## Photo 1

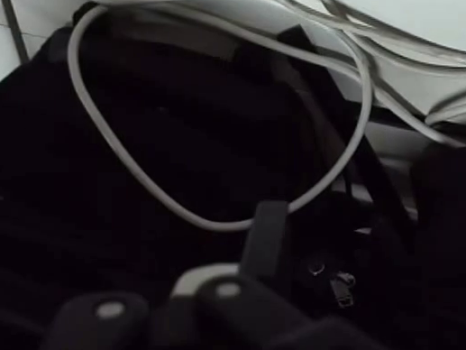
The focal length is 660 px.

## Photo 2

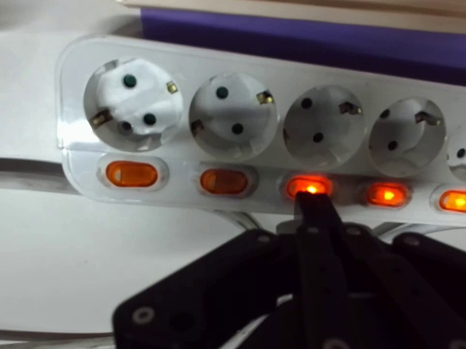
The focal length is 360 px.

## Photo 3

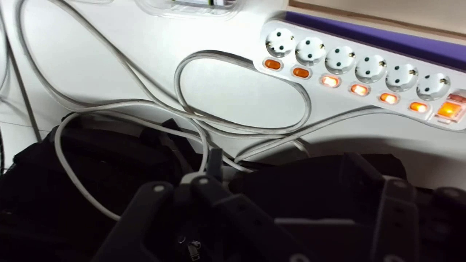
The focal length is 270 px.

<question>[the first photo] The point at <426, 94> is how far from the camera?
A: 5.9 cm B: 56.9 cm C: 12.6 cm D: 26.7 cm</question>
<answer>B: 56.9 cm</answer>
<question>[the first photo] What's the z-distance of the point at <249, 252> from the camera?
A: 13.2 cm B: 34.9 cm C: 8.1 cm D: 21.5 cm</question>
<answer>A: 13.2 cm</answer>
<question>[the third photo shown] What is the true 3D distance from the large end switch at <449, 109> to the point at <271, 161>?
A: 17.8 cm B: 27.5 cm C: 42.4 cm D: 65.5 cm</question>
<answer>B: 27.5 cm</answer>
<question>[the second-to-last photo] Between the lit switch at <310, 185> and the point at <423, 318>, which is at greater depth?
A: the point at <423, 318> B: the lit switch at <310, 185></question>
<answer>B: the lit switch at <310, 185></answer>
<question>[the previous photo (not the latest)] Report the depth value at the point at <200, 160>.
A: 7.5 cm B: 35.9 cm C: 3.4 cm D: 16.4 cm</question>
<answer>D: 16.4 cm</answer>
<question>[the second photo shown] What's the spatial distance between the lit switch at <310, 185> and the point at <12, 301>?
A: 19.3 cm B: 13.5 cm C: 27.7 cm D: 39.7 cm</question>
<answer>A: 19.3 cm</answer>
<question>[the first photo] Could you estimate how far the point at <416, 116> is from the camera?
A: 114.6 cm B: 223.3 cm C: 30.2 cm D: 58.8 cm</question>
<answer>D: 58.8 cm</answer>
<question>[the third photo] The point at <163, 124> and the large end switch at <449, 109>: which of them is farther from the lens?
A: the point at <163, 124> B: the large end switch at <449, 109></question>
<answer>A: the point at <163, 124></answer>
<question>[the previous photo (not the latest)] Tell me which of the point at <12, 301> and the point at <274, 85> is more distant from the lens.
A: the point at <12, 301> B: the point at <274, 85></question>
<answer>A: the point at <12, 301></answer>
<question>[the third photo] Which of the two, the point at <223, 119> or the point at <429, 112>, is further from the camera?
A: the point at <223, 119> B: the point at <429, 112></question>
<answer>A: the point at <223, 119></answer>
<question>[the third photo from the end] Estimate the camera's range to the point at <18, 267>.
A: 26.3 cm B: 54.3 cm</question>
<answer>B: 54.3 cm</answer>
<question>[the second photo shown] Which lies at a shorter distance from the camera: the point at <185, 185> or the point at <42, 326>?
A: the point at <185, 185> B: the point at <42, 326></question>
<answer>A: the point at <185, 185></answer>
